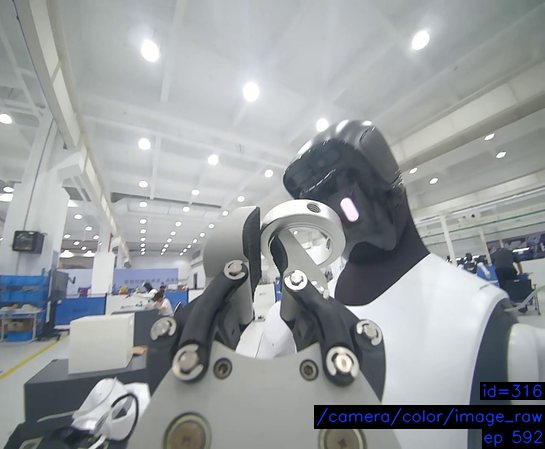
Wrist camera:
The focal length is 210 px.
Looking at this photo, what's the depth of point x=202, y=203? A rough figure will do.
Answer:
Looks like 23 feet.
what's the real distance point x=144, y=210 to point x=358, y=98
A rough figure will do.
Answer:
Around 23 feet.
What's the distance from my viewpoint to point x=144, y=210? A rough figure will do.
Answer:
It's 23 feet away.
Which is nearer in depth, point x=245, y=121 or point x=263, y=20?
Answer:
Closer: point x=263, y=20
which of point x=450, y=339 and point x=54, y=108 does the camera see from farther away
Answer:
I'd go with point x=54, y=108.
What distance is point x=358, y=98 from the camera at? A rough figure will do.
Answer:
Depth: 12 feet.
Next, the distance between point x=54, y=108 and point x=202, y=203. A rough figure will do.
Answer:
Around 14 feet, point to point.
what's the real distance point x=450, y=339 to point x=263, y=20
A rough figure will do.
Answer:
It's about 13 feet.
